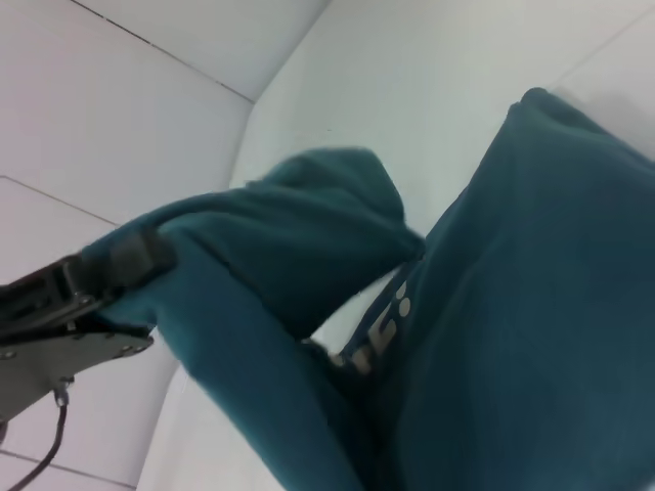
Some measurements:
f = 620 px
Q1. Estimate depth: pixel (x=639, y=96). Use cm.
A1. 34.0

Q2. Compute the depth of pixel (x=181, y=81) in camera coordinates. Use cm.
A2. 122.1

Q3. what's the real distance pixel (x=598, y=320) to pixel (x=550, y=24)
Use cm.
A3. 24.9

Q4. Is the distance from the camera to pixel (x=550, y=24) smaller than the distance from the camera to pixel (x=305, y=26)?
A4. yep

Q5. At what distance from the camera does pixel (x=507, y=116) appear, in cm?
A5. 43.1

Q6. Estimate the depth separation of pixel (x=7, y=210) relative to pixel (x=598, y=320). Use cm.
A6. 67.0

